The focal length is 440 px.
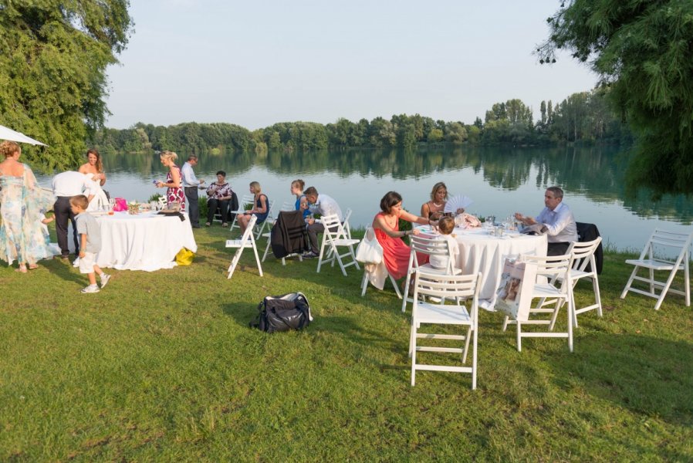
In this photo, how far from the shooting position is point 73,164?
14.9m

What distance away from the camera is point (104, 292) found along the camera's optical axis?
5645mm

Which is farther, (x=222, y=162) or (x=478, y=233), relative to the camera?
(x=222, y=162)

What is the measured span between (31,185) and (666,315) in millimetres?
8600

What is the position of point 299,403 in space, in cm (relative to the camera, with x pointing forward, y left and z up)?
(319, 35, -125)

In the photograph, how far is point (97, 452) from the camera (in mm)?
2674

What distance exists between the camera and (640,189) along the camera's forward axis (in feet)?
21.6

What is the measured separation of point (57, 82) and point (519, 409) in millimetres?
15274

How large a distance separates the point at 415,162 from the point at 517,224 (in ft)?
131

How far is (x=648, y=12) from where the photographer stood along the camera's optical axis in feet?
14.5

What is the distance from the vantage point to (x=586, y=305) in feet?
17.2

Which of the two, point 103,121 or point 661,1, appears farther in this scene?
point 103,121

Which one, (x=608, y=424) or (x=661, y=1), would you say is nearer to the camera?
(x=608, y=424)

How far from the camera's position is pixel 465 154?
5503 cm

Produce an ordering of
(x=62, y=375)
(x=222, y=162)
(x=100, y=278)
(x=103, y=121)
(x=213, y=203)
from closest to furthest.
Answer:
(x=62, y=375), (x=100, y=278), (x=213, y=203), (x=103, y=121), (x=222, y=162)

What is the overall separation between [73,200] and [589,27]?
20.7ft

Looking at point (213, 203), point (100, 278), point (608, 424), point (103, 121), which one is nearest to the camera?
point (608, 424)

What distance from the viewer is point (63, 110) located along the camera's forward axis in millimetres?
13953

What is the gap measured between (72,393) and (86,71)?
43.5 ft

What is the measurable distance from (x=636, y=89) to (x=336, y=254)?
4303mm

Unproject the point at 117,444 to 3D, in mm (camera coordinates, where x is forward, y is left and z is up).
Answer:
(2758, 1436, -1335)

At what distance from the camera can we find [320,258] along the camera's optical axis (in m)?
6.82

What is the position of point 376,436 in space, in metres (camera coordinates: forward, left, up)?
(2.84, -0.19, -1.33)
